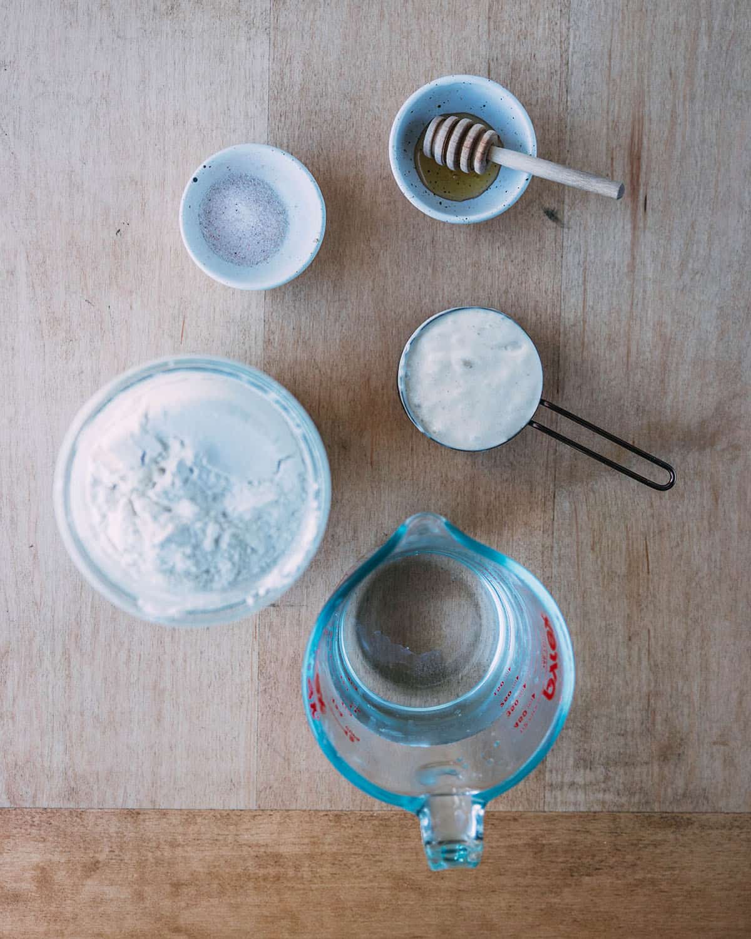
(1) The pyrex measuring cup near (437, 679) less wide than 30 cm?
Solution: yes
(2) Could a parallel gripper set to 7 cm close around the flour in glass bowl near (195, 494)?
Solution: no
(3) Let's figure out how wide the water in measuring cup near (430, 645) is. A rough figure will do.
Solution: 10 cm
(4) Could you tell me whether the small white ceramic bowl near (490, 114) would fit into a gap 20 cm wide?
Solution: yes
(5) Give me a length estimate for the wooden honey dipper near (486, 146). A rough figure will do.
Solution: 11 cm
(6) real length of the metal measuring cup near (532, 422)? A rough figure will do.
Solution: 16 cm
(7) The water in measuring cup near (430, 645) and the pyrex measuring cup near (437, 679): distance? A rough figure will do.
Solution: 2 cm
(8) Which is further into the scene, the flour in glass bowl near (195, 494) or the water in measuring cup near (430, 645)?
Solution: the water in measuring cup
